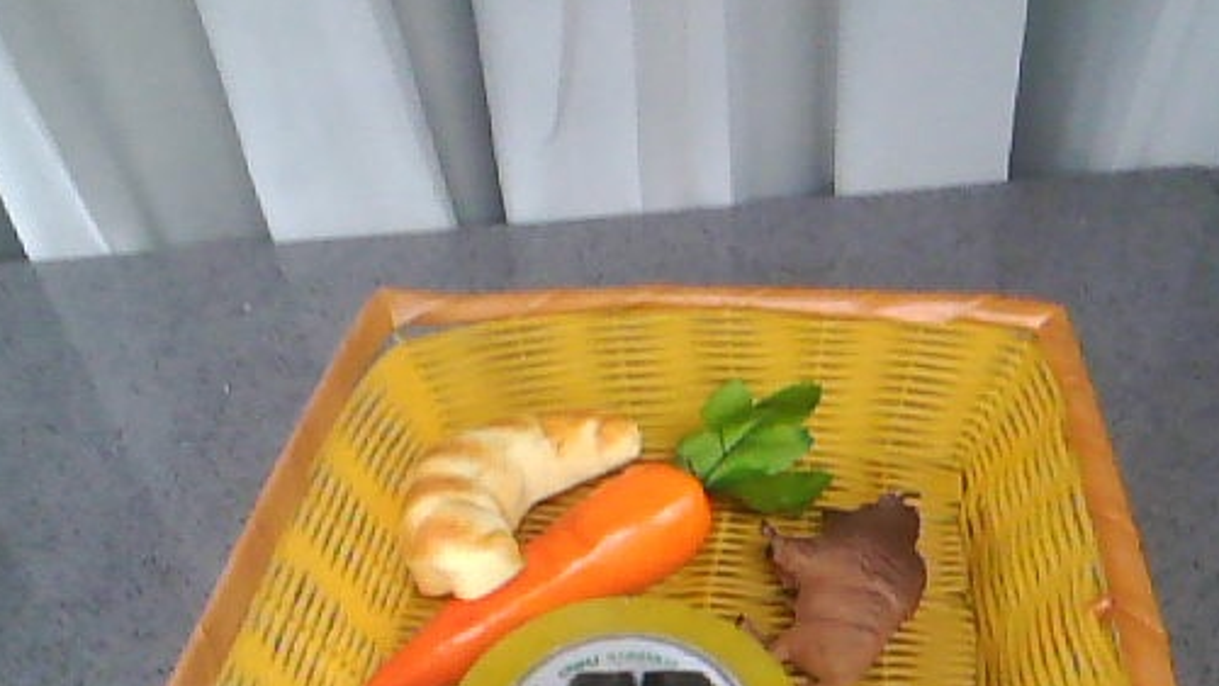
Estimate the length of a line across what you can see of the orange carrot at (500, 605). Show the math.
Actual size: about 13.8 cm
Edges: (370, 680), (704, 489)
Size in pixels = sqrt((704 - 370)^2 + (680 - 489)^2) = 385 px
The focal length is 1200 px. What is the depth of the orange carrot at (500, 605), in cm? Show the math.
Distance from the camera = focal length * actual size / size in pixels = 1200 * 13.8 / 385 = 43.0 cm
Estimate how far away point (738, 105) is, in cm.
63.3
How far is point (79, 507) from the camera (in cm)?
51.7
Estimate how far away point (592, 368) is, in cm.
50.0
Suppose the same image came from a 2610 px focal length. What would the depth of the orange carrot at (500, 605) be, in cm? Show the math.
Distance from the camera = focal length * actual size / size in pixels = 2610 * 13.8 / 385 = 93.6 cm
